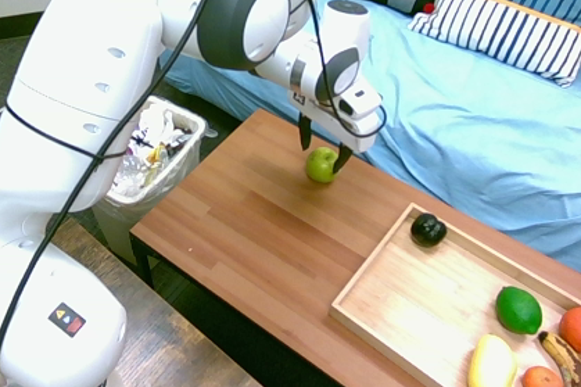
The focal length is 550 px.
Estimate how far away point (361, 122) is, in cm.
95.2
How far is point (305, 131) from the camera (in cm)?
111.3
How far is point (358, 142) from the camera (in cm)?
97.3
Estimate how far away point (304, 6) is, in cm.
63.4
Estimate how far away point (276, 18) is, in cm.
48.4
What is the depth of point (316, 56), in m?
0.846
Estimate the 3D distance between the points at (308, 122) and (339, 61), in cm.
26.5
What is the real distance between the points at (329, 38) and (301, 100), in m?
0.229
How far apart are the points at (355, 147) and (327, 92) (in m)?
0.176
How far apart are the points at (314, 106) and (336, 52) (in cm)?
21.1
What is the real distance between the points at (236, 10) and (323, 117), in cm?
60.0
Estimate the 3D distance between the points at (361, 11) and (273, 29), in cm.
44.1
